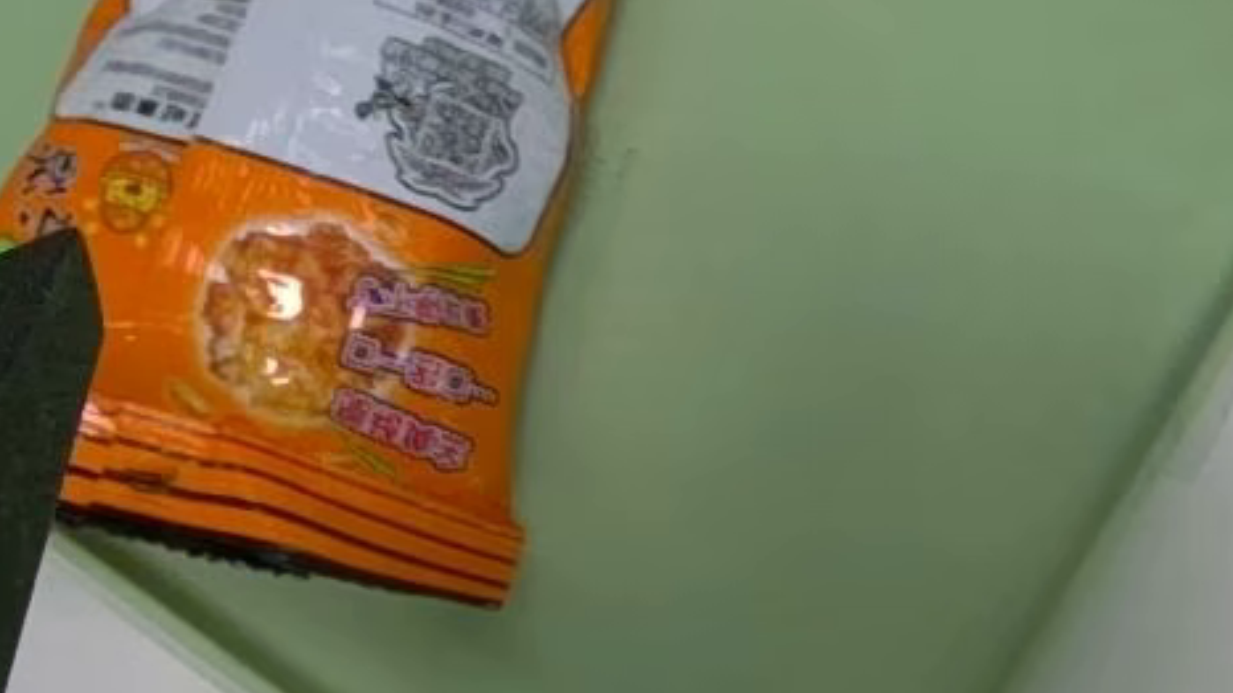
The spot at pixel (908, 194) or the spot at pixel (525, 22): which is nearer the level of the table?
The spot at pixel (908, 194).
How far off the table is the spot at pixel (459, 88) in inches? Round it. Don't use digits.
Two inches.
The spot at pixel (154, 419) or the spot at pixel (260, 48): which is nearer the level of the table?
The spot at pixel (154, 419).
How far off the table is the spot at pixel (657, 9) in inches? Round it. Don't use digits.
Zero inches.
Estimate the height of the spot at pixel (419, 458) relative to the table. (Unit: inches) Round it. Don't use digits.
One inch.
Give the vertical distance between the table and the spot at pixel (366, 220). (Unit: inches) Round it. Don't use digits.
Two inches.
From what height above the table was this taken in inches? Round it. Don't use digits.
Eleven inches.
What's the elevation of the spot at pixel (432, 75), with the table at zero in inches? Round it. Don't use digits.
Two inches.
